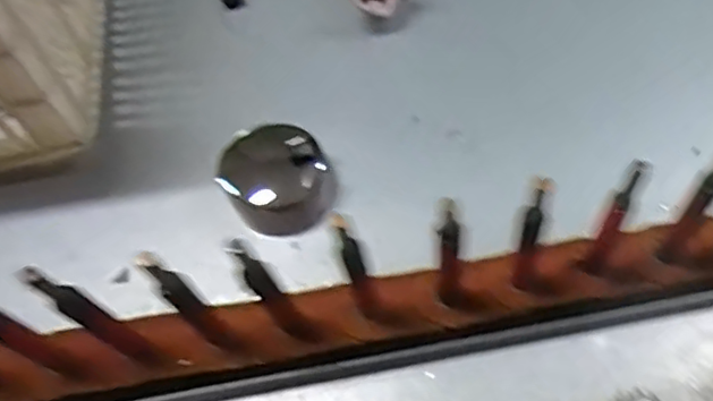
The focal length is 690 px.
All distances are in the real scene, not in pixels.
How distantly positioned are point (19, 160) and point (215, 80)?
0.548 feet

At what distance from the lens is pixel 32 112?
1.833 ft

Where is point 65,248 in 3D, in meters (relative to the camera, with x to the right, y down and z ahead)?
(-0.219, 0.040, 0.566)

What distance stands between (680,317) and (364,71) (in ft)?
1.061

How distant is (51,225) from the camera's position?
57.1cm

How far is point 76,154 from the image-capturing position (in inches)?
23.60

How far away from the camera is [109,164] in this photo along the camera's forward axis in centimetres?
61.8

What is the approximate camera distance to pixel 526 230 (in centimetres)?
39.0

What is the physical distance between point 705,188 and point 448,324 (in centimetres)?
18.8

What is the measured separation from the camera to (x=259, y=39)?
654mm

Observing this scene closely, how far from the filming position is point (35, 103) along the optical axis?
0.551 metres

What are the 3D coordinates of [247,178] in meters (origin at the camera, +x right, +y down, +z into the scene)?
(-0.078, -0.015, 0.539)

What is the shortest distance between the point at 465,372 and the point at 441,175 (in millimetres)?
180

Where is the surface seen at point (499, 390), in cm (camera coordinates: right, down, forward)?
(9.9, 13.1, 45.7)

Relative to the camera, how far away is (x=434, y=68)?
1.911ft

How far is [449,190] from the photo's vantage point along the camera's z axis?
0.585 m

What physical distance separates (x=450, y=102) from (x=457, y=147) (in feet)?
0.124
